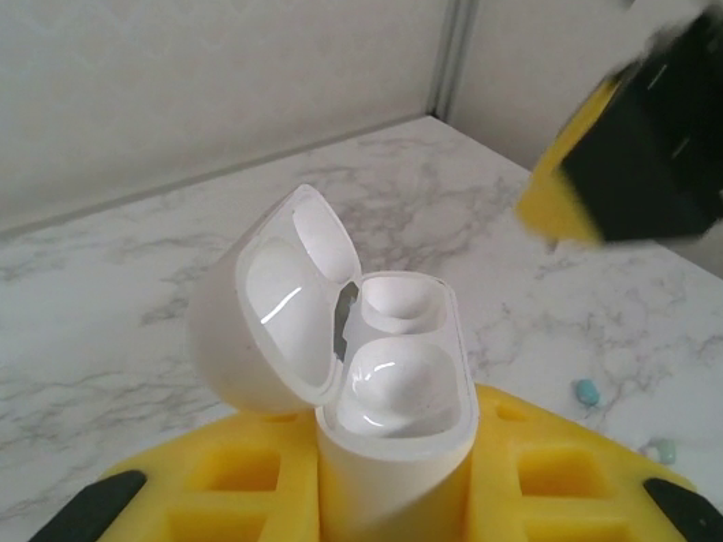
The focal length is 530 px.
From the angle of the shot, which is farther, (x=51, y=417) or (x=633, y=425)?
(x=633, y=425)

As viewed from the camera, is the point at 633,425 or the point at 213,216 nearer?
the point at 633,425

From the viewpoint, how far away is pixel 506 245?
0.61 meters

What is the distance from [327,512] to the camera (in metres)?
0.07

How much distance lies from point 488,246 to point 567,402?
211 mm

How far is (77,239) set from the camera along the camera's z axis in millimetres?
527

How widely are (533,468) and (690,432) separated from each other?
464 millimetres

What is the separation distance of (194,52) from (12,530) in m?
0.46

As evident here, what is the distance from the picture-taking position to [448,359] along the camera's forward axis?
0.08 meters

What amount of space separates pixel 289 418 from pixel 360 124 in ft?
2.57

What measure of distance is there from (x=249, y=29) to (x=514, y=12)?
1.306 feet

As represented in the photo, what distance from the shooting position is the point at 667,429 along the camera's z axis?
0.44 metres

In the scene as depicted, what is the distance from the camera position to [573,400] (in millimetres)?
448

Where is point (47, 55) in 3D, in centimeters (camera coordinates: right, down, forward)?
(-28.0, -19.3, 48.0)

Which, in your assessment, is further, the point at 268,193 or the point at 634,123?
the point at 268,193

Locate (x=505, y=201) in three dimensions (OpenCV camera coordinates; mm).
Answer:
(187, -91, 684)

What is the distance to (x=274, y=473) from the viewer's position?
0.230ft

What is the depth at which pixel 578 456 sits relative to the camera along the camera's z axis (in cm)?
6.5

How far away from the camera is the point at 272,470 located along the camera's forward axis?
2.75 inches

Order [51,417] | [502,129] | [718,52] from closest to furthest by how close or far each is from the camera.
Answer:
[718,52], [51,417], [502,129]

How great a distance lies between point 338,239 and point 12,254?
1.656 ft

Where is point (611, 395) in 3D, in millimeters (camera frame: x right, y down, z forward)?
(219, 109, 457)

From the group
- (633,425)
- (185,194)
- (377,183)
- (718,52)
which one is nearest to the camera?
(718,52)
